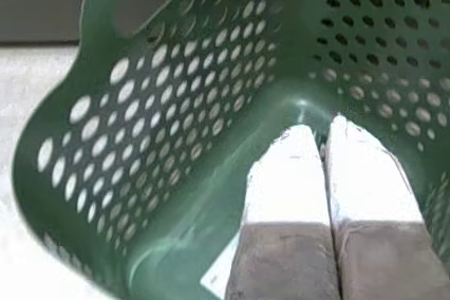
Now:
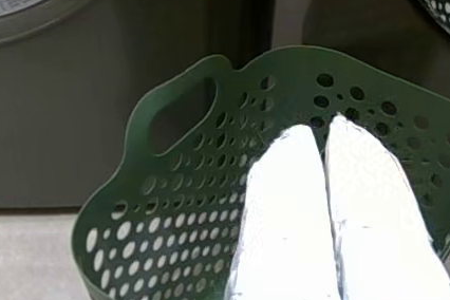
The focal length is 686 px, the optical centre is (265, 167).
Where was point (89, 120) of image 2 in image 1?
out of view
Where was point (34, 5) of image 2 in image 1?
out of view
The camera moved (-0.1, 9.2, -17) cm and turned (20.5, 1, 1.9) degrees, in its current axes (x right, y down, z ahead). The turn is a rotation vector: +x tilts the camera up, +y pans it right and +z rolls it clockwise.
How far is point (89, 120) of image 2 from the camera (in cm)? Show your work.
In image 1: out of view, so can't triangulate
Depth ≈ 83.1 cm
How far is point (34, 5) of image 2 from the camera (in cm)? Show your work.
In image 1: out of view, so can't triangulate
Depth ≈ 71.1 cm
